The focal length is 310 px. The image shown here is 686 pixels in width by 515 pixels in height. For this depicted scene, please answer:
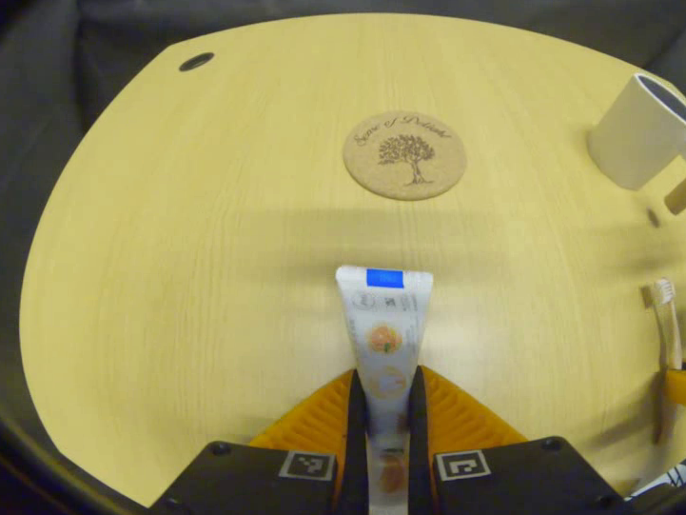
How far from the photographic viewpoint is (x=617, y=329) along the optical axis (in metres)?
0.14

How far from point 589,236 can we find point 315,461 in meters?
0.23

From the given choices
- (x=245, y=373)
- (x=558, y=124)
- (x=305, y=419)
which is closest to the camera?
(x=305, y=419)

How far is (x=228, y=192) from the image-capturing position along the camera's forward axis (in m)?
0.21

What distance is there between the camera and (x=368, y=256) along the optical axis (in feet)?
0.60

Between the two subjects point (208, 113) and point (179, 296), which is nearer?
point (179, 296)

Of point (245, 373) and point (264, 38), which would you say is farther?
point (264, 38)

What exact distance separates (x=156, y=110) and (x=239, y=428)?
1.226 ft

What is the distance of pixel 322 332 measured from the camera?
0.553 feet

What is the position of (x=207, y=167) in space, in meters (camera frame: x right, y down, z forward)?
(-0.114, -0.081, 0.224)

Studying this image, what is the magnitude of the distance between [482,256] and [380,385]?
0.11 m

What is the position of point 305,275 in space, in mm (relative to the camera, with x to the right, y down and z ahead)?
(-22, 12, 182)

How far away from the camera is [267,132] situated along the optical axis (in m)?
0.23

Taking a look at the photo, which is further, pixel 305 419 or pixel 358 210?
pixel 358 210

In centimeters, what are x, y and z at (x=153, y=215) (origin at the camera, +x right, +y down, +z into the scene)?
(-15.6, -3.5, 21.2)

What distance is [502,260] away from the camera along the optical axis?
0.17 meters

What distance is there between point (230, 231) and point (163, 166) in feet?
0.40

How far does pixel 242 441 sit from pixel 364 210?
0.19 m

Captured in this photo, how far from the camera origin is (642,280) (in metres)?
0.15

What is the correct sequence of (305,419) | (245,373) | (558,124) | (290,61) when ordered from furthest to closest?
(290,61) > (558,124) > (245,373) > (305,419)

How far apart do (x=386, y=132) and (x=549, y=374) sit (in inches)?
9.02

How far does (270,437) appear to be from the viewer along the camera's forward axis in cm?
8.7

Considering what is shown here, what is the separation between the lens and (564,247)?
17.1 cm
